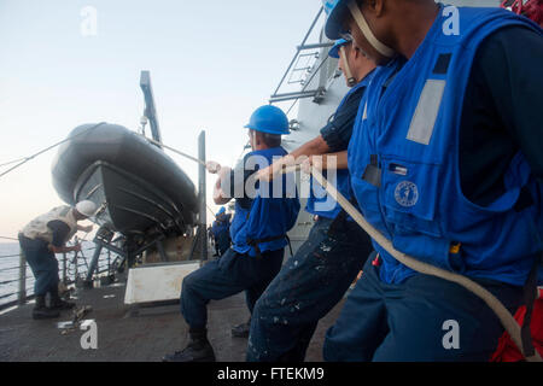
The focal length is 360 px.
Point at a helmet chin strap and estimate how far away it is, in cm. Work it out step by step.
Pixel: (346, 68)
Endpoints: (342, 46), (352, 86)
Span in pixels = √((352 − 342)² + (86 − 46)²) = 41 px
Actual span ≈ 19.2 cm
Distance = focal length × actual span ÷ span in pixels = 360 × 19.2 ÷ 41 = 168.6 cm
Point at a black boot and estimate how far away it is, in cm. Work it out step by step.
Pixel: (194, 349)
Endpoints: (163, 361), (209, 343)
Span in pixels = √((209 − 163)² + (361 − 343)²) = 49 px
Actual span ≈ 31.0 cm
Distance = focal length × actual span ÷ span in pixels = 360 × 31.0 ÷ 49 = 227.8 cm
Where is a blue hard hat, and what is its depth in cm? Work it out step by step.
Pixel: (269, 121)
Endpoints: (251, 117), (287, 123)
Span in pixels = √((287 − 251)² + (123 − 117)²) = 36 px
Actual span ≈ 24.4 cm
Distance = focal length × actual span ÷ span in pixels = 360 × 24.4 ÷ 36 = 244.0 cm
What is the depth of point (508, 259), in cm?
98.2
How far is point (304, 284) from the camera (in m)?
1.591
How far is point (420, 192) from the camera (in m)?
1.015
